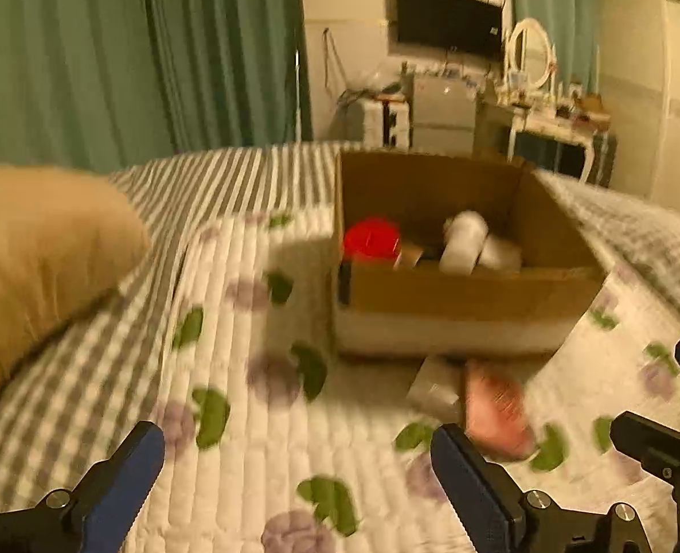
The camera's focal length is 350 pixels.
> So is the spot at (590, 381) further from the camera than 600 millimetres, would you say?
No.
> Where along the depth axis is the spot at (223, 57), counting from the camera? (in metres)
1.835 metres.
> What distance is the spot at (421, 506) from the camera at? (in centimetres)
18.1 centimetres.
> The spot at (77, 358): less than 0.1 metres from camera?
No.
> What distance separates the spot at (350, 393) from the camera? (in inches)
9.9 inches.
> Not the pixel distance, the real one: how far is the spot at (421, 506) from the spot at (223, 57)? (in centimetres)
238.1 centimetres.
